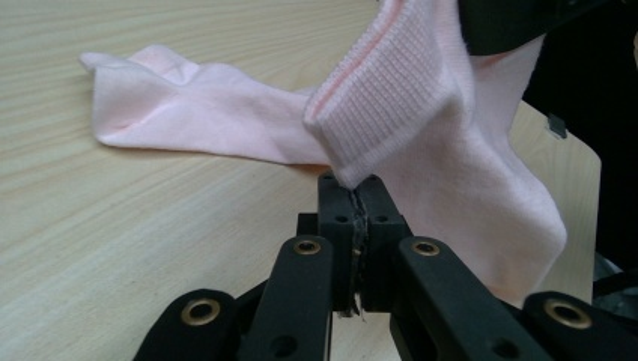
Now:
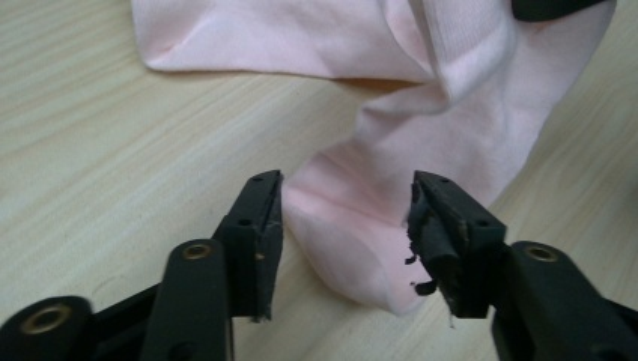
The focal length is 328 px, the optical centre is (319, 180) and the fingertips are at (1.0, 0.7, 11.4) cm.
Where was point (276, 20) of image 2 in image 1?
[234, 110]
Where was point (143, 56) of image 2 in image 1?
[97, 131]
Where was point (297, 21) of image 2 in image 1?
[254, 113]
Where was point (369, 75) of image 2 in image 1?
[320, 162]
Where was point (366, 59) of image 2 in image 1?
[317, 147]
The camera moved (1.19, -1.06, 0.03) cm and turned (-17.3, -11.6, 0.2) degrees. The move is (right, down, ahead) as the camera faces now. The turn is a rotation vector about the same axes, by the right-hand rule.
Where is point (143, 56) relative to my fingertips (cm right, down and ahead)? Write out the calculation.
Match in image 1: (97, 131)
Lens distortion: small
Corrected for the turn = (97, 131) rotated by (17.3, 11.6, -0.2) degrees = (168, 34)
Disparity in x = 168 - 143 = 25 px
Pixels from centre = 168 - 319 = -151 px
Depth = (focal length * move right - pixels from centre * move ahead) / disparity = (328 * 1.19 - (-151) * 0.03) / 25 = (390.32 - (-4.53)) / 25 = 394.85 / 25 = 15.8 cm
Right of the camera = (x - centre x) * depth / focal length = (143 - 319) * 15.8 / 328 = -8.5 cm
Down from the camera = (y - centre y) * depth / focal length = (56 - 180) * 15.8 / 328 = -6.0 cm
Offset = (right, down, depth) - fingertips = (-8.5, -6.0, 15.8) - (1.0, 0.7, 11.4) = (-9.5, -6.7, 4.4) cm
Is that point where the fingertips would close? no
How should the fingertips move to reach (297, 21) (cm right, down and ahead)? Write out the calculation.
Match in image 1: (254, 113)
Lens distortion: small
Corrected for the turn = (254, 113) rotated by (17.3, 11.6, -0.2) degrees = (318, 2)
Disparity in x = 318 - 297 = 21 px
Pixels from centre = 318 - 319 = -1 px
Depth = (focal length * move right - pixels from centre * move ahead) / disparity = (328 * 1.19 - (-1) * 0.03) / 21 = (390.32 - (-0.03)) / 21 = 390.35 / 21 = 18.6 cm
Right of the camera = (x - centre x) * depth / focal length = (297 - 319) * 18.6 / 328 = -1.2 cm
Down from the camera = (y - centre y) * depth / focal length = (21 - 180) * 18.6 / 328 = -9.0 cm
Offset = (right, down, depth) - fingertips = (-1.2, -9.0, 18.6) - (1.0, 0.7, 11.4) = (-2.2, -9.7, 7.2) cm
Is that point where the fingertips would close? no
